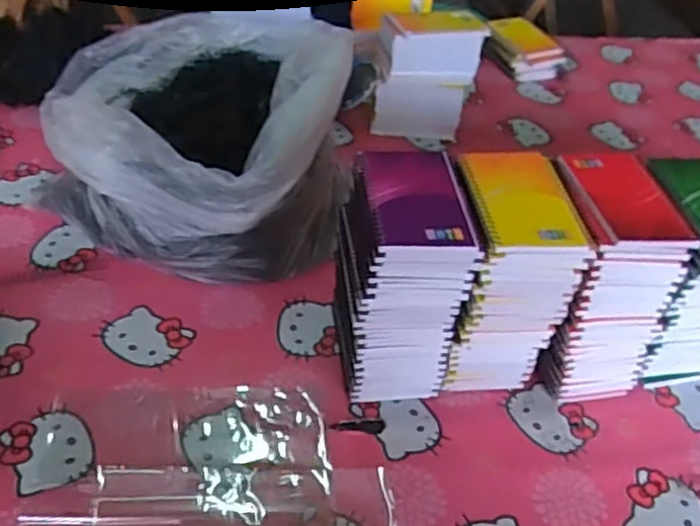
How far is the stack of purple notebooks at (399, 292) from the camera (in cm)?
64.0
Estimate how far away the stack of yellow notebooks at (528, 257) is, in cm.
65.8
